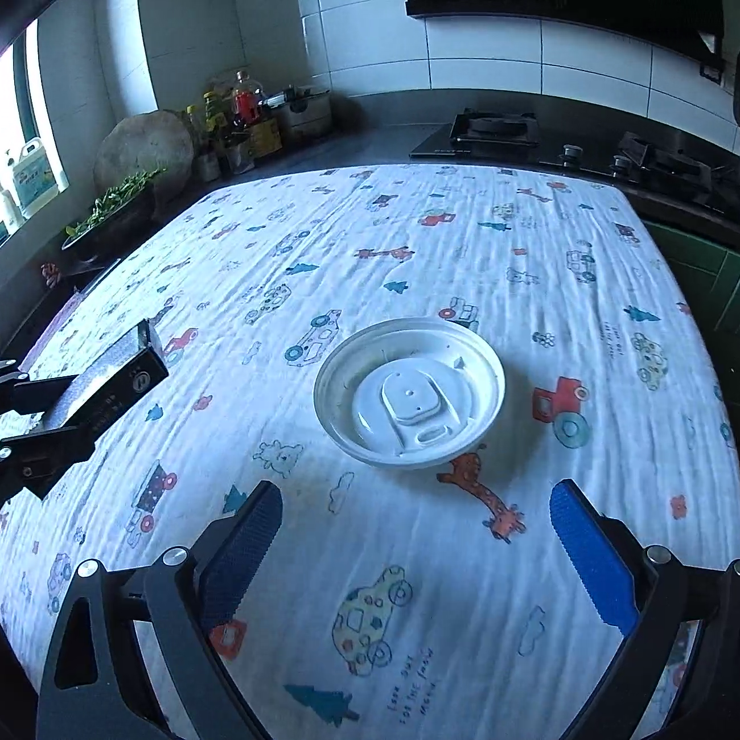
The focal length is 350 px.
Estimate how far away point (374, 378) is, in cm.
19.9
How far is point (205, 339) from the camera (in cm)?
24.2
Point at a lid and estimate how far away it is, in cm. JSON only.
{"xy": [409, 391], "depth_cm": 18.1}
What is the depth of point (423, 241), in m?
0.300
